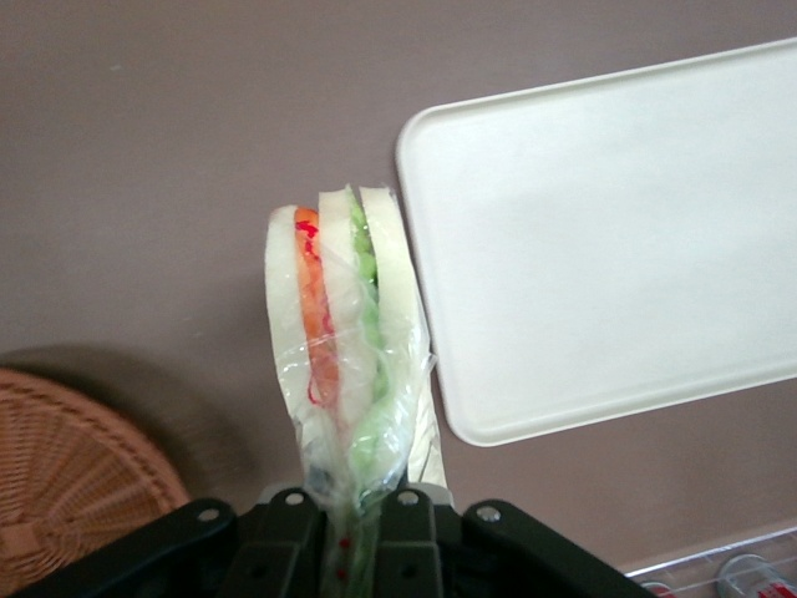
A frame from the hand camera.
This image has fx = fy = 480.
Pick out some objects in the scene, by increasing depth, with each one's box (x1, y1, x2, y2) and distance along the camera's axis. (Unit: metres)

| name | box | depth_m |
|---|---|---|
| brown wicker basket | [0, 369, 188, 596] | 0.364 |
| white rectangular tray | [397, 40, 797, 446] | 0.381 |

